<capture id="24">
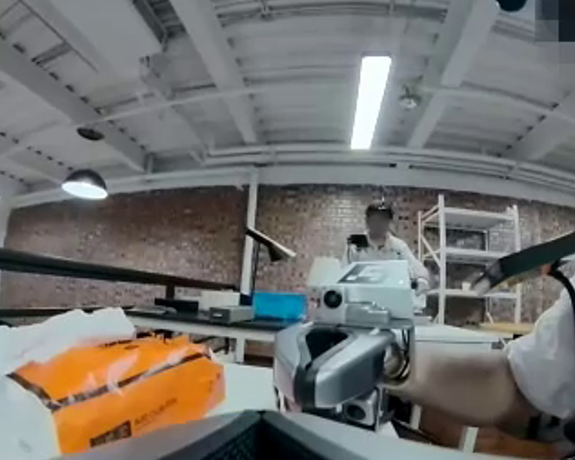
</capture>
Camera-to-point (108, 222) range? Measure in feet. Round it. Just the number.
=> 13
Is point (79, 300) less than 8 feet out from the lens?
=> No
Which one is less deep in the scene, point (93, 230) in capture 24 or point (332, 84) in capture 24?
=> point (332, 84) in capture 24
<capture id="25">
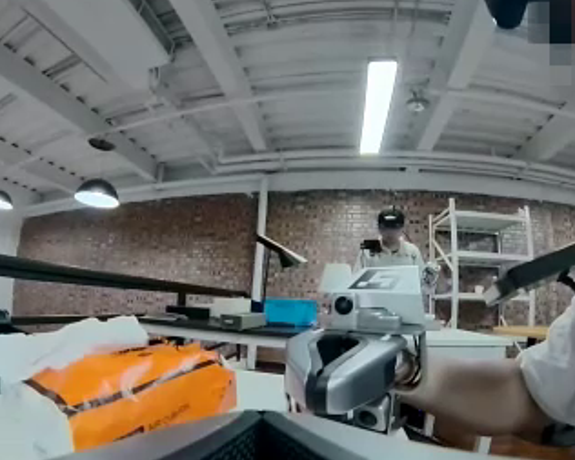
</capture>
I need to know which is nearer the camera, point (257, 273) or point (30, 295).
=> point (257, 273)
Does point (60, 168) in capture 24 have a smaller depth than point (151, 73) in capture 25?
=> No
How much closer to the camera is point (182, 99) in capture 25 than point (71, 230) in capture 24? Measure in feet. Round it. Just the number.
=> 4
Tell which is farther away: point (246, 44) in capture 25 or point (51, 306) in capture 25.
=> point (51, 306) in capture 25
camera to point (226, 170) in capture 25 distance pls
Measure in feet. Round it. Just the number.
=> 12
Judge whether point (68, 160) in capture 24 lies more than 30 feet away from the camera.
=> No
